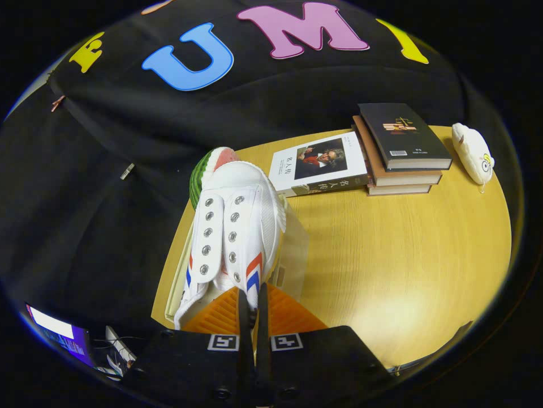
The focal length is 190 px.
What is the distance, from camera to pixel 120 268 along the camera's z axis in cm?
68.8

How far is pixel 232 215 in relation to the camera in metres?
0.147

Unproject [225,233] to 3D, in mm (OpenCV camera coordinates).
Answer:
(-36, 26, 142)

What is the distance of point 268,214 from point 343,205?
1.106 ft

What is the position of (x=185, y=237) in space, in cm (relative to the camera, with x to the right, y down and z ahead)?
(-31.6, 13.9, 62.0)

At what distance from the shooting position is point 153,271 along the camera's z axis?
86.2cm

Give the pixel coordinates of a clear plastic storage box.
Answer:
(293, 250)

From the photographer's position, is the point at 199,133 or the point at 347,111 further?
the point at 199,133

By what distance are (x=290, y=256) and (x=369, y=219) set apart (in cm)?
22.2

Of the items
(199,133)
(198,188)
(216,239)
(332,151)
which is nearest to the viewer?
(216,239)

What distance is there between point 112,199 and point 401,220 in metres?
1.207

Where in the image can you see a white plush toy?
[473,153]

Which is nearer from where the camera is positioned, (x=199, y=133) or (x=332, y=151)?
(x=332, y=151)

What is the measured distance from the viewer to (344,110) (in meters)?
0.617

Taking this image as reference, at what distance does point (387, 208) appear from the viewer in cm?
37.5

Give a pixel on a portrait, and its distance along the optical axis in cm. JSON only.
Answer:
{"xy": [320, 164], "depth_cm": 45.5}

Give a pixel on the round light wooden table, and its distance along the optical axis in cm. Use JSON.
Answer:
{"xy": [396, 255], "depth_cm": 30.8}

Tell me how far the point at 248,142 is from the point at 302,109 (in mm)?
299

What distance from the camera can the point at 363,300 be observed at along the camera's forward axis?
289 mm

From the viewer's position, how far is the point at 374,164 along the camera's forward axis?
0.364 meters

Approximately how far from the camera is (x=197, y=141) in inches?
31.08

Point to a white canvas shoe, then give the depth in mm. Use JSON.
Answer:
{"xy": [233, 226], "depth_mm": 142}
